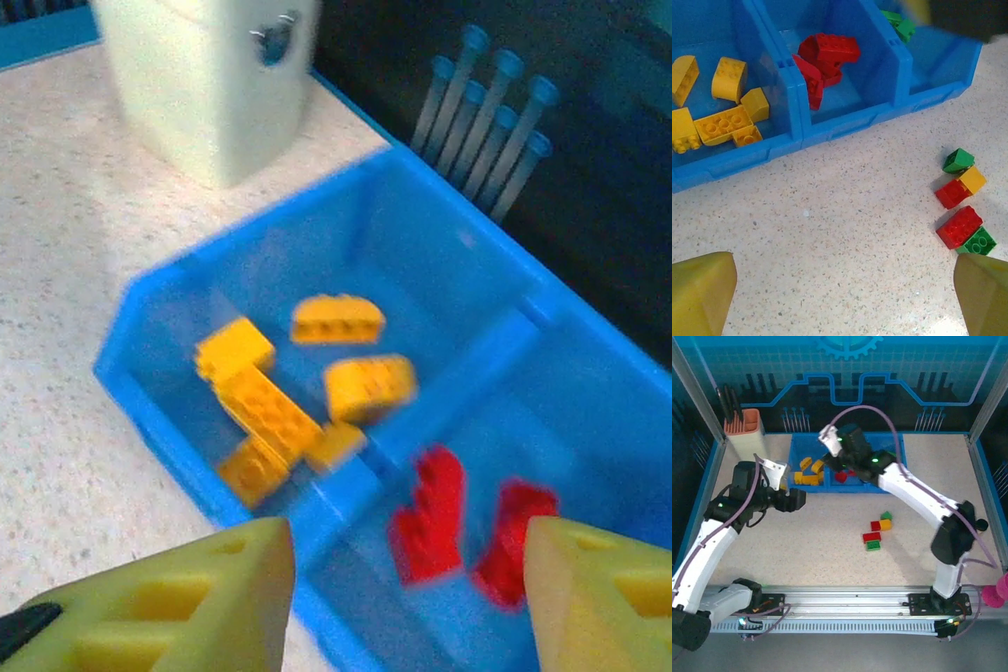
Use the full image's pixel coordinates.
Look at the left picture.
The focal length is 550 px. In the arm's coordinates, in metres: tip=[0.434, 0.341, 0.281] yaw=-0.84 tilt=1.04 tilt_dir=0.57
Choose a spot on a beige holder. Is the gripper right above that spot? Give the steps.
Beige holder: pixel (203, 70)
Spot straight below the gripper: (289, 640)
Offset right in the picture ≈ -0.099 m
Offset up in the picture ≈ 0.326 m
Picture right, in the arm's axes = (cos(yaw), sin(yaw)) = (cos(-0.84), sin(-0.84)) = (0.667, -0.745)
Picture up, in the arm's axes = (-sin(yaw), cos(yaw)) = (0.745, 0.667)
Move = offset right × picture right + offset up × picture up = -0.099 × (0.667, -0.745) + 0.326 × (0.745, 0.667) = (0.177, 0.291) m
New position = tip + move = (0.434, 0.341) + (0.177, 0.291) = (0.611, 0.632) m
Distance to move = √(0.177² + 0.291²) = 0.341 m
Lined up (within 0.02 m)? 0.341 ≥ 0.02, so no
